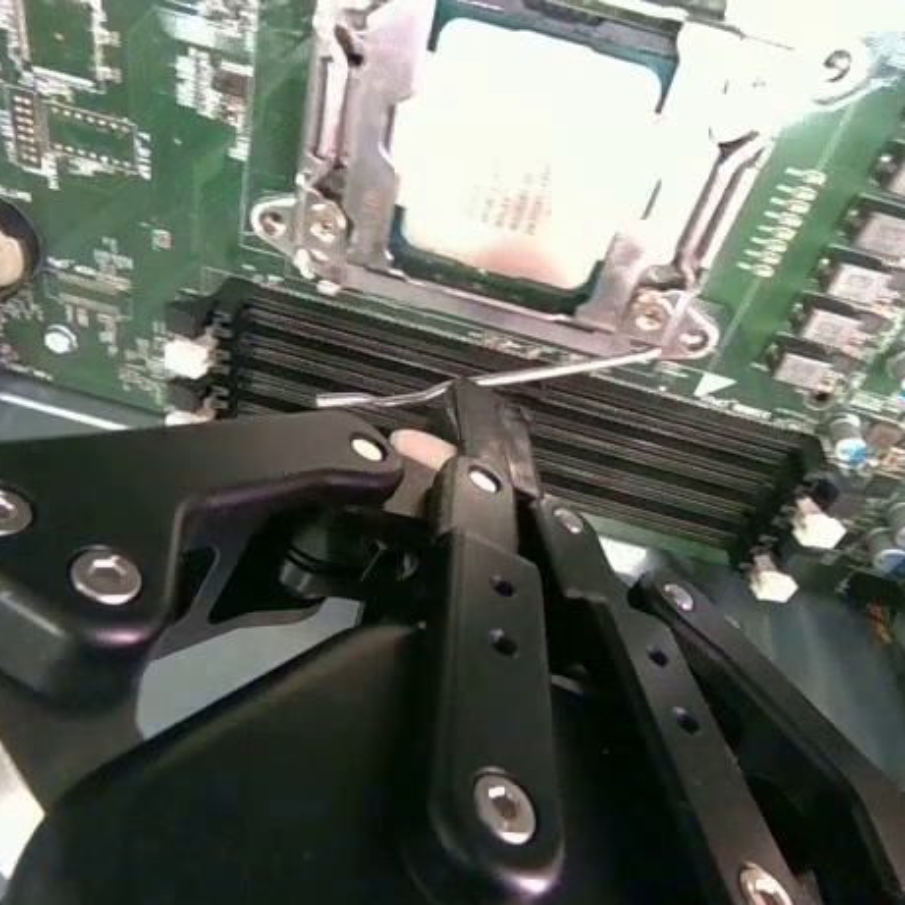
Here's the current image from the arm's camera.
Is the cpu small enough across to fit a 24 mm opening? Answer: No
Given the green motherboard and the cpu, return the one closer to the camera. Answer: Measured from the camera, the closer of the green motherboard and the cpu is the cpu.
